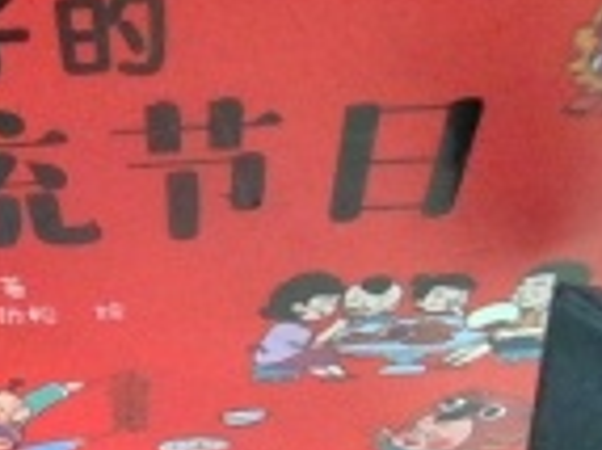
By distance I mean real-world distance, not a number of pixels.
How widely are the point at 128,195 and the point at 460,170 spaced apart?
0.110 ft

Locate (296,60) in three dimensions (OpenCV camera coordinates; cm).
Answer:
(-0.1, -1.4, 8.3)

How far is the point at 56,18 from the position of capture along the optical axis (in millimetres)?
78

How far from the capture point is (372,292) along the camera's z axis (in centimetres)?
9.5

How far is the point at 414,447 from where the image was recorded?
12.7cm

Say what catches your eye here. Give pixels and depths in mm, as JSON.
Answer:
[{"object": "title cover", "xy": [52, 191], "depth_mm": 92}]

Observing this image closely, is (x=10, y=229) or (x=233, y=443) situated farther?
(x=233, y=443)

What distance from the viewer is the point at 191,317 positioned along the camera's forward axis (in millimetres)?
95

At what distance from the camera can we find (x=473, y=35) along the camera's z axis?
8.6 centimetres

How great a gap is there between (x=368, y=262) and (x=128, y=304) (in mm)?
26

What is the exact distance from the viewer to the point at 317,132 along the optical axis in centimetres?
9.2

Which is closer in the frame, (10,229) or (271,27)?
(271,27)

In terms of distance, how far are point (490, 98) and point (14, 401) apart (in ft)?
0.20

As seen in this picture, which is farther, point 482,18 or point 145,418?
point 145,418

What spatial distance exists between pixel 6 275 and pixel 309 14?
4.2 centimetres

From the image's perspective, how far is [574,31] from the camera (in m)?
0.09

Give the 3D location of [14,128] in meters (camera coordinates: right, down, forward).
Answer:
(-0.027, -0.009, 0.085)

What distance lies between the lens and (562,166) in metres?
0.10
